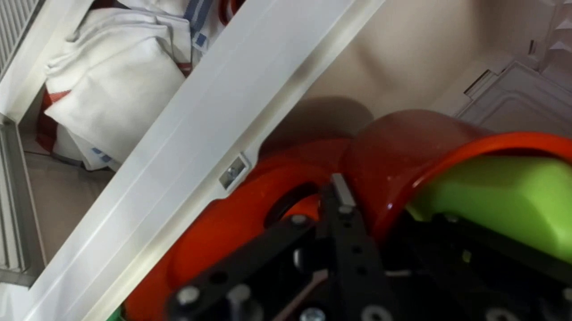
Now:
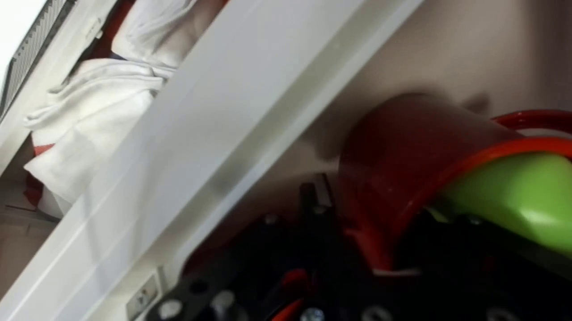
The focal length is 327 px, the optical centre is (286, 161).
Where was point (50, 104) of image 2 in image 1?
[67, 52]
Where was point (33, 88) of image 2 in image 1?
[43, 37]
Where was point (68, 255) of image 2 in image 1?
[162, 156]
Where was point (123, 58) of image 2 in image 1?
[127, 7]
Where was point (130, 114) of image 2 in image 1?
[138, 61]
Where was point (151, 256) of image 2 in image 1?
[241, 142]
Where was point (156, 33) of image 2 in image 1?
out of view
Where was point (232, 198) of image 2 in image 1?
[292, 102]
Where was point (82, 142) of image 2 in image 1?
[95, 88]
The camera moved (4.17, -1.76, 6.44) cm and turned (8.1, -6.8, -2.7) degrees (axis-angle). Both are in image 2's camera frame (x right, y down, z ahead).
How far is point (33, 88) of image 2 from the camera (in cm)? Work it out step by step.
Same point in image 1: (43, 37)
Lens distortion: small
With the camera's turn undone = (43, 37) rotated by (-8.1, 6.8, 2.7) degrees = (111, 85)
Disparity in x = 111 − 33 = 78 px
Pixels from centre = 111 − 286 = -175 px
Depth = (focal length × move right − pixels from centre × move ahead) / disparity = (327 × 4.17 − (-175) × 6.44) / 78 = (1363.59 − (-1127)) / 78 = 2490.59 / 78 = 31.9 cm
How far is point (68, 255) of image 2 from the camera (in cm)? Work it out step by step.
Same point in image 1: (162, 156)
Lens distortion: small
With the camera's turn undone = (162, 156) rotated by (-8.1, 6.8, 2.7) degrees = (203, 197)
Disparity in x = 203 − 68 = 135 px
Pixels from centre = 203 − 286 = -83 px
Depth = (focal length × move right − pixels from centre × move ahead) / disparity = (327 × 4.17 − (-83) × 6.44) / 135 = (1363.59 − (-534.52)) / 135 = 1898.11 / 135 = 14.1 cm
